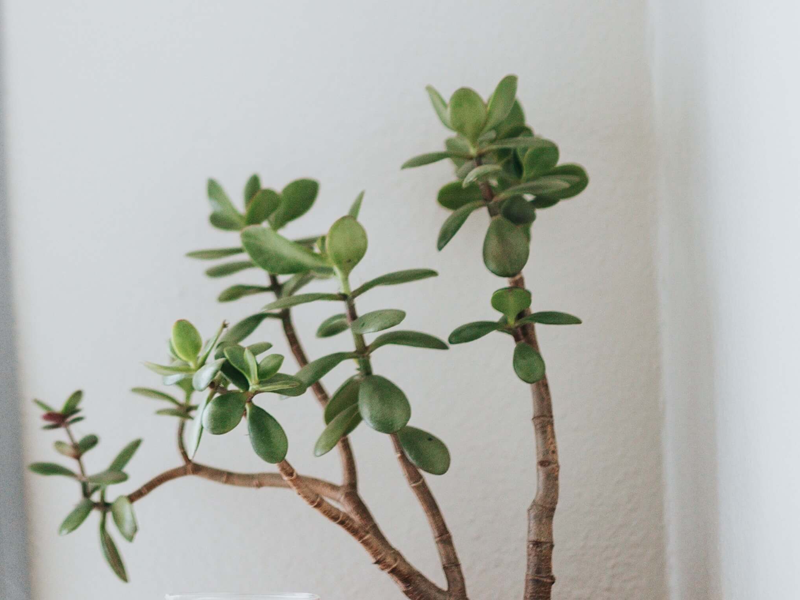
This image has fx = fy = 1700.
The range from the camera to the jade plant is 38.7 inches.
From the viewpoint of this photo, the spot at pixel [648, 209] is 44.3 inches away.
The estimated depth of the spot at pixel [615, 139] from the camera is 44.4 inches.
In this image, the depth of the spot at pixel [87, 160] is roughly 45.4 inches.
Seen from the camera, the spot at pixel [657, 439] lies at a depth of 44.2 inches.
